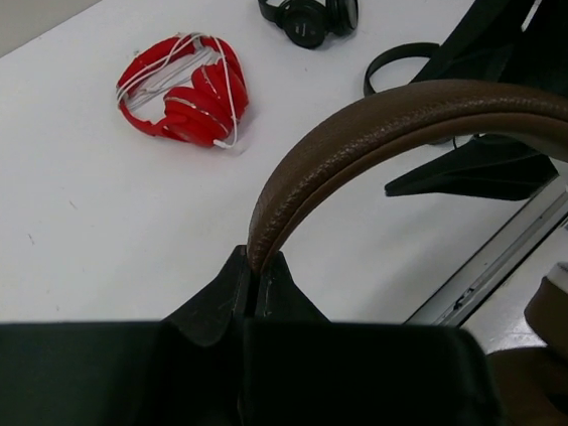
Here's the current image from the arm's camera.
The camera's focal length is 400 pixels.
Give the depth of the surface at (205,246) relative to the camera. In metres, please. 0.480
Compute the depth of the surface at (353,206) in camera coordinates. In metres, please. 0.495
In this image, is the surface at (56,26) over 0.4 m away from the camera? yes
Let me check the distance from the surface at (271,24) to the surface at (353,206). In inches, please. 13.2
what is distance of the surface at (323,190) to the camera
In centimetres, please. 11.0
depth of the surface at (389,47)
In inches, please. 23.5
